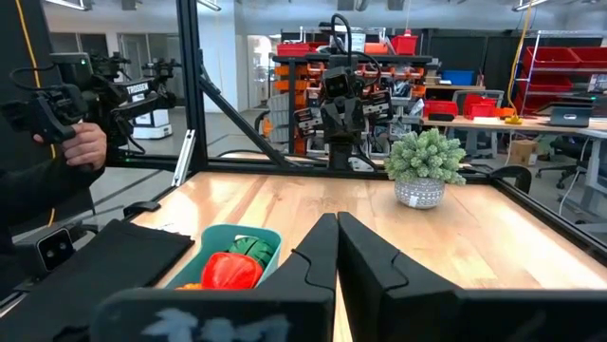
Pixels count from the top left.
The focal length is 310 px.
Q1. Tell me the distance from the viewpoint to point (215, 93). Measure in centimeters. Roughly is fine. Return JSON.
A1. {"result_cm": 72}

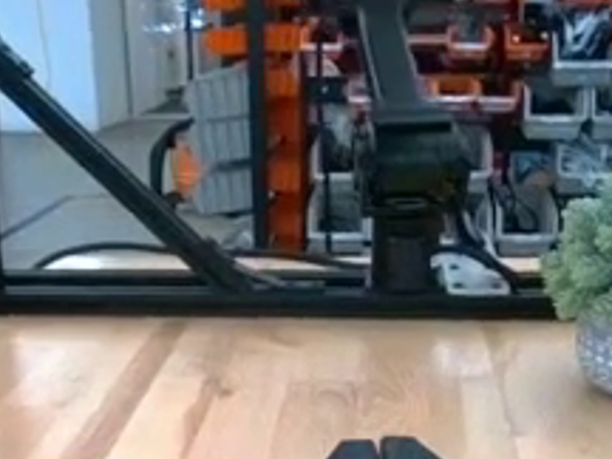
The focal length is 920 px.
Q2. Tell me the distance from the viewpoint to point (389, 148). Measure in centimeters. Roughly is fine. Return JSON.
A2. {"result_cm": 70}

